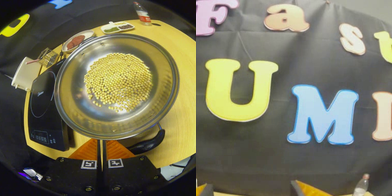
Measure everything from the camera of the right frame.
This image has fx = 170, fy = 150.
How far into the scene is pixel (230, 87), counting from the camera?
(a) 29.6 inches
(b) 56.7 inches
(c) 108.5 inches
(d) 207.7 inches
(a) 29.6 inches
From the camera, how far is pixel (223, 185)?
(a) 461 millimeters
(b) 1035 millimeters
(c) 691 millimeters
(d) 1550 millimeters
(c) 691 millimeters
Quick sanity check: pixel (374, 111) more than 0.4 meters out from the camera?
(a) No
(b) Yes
(b) Yes
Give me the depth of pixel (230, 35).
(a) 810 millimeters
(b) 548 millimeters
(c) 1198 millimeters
(a) 810 millimeters
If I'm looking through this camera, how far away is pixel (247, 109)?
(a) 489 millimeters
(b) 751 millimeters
(b) 751 millimeters
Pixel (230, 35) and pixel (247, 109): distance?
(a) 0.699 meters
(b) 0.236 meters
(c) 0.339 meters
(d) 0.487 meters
(d) 0.487 meters
